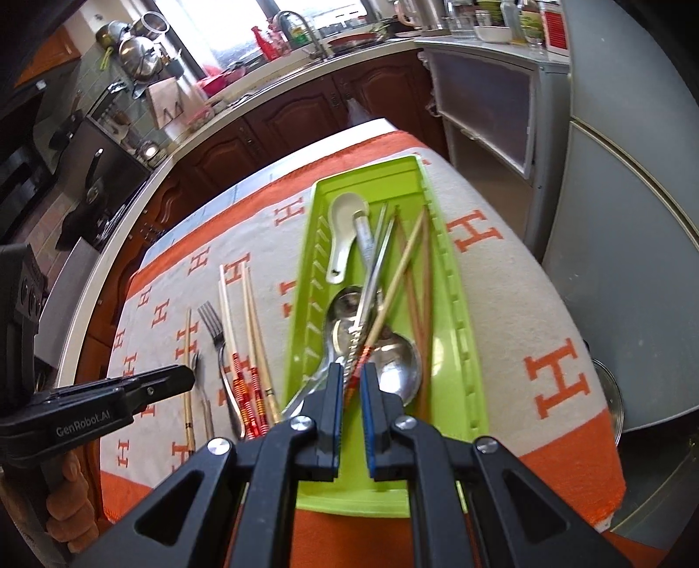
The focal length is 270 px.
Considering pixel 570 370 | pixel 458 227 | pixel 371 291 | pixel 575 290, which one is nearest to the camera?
pixel 570 370

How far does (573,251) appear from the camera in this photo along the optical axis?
470 mm

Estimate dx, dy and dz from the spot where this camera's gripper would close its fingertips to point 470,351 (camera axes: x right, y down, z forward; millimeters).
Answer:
(65, -9, 7)

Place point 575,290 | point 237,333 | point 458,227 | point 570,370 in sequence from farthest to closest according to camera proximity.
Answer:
1. point 575,290
2. point 237,333
3. point 458,227
4. point 570,370

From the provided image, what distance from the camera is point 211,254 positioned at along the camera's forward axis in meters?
0.37

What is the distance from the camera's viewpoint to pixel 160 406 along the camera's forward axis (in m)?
0.25

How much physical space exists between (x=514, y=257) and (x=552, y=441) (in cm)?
15.1

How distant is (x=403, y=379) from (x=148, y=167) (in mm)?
1226

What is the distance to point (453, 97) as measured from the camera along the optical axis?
2.189 ft

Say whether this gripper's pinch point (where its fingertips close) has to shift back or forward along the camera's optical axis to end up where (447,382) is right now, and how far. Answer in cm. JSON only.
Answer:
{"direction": "forward", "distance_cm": 3.8}

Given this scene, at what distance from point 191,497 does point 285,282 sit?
24.1cm

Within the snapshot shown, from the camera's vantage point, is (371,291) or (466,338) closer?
(466,338)

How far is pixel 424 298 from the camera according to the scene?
203mm

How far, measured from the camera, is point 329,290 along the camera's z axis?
0.781 feet

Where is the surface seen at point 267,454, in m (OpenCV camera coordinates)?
(-0.024, 0.043, 0.064)

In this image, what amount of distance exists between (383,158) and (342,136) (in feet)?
0.55

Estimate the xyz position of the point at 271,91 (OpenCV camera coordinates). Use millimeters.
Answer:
(-289, -770, 721)

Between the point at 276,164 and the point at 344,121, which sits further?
the point at 344,121

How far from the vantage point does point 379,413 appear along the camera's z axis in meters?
0.09

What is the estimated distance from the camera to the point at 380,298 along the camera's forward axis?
0.690 ft

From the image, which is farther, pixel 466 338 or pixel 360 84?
pixel 360 84

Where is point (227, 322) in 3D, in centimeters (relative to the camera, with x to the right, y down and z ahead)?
(-13.5, 2.3, 27.1)

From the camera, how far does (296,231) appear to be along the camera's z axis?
0.32 meters

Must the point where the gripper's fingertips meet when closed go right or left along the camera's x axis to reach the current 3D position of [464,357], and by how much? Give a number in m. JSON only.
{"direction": "right", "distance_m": 0.070}

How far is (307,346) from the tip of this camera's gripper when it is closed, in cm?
6.9

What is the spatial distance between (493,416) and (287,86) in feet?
3.56

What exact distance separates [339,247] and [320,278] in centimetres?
3.9
